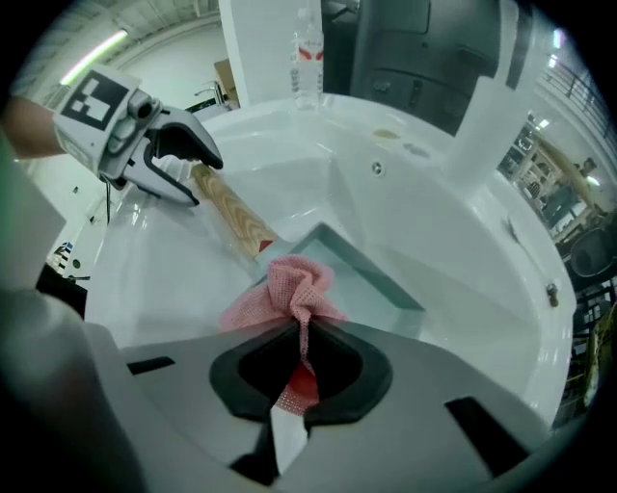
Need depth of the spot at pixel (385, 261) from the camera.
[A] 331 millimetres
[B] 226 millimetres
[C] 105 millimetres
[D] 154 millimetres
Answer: B
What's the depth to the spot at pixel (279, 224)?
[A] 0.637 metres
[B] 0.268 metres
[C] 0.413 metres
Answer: B
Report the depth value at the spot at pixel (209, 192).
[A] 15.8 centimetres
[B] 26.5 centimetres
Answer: A
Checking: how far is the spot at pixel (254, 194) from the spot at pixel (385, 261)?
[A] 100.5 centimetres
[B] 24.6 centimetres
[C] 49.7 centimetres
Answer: B
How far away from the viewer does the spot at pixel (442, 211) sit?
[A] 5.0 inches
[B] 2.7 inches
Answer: A
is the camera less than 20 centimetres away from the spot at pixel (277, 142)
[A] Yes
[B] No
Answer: B
